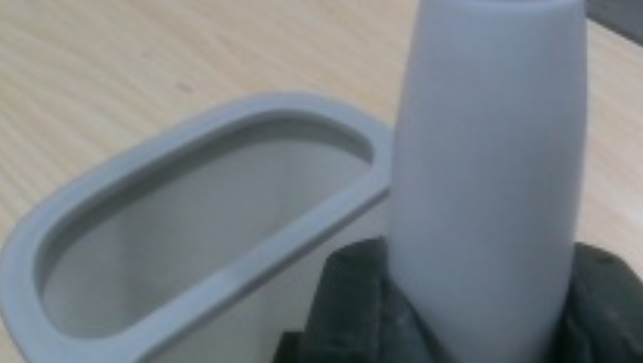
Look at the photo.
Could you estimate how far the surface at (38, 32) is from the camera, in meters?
approx. 0.368 m
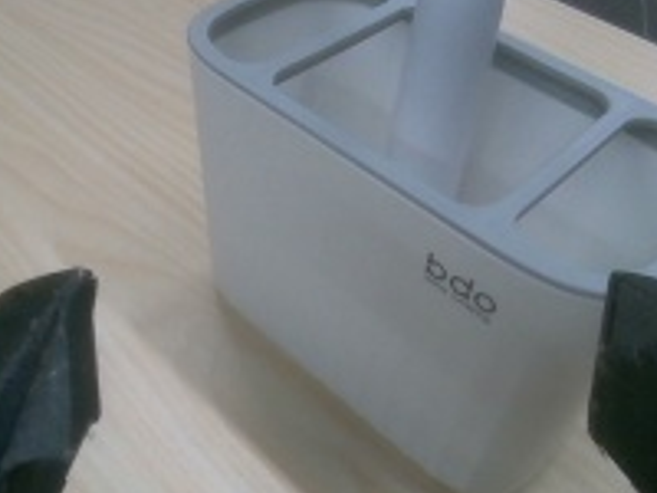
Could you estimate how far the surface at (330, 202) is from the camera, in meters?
approx. 0.193 m
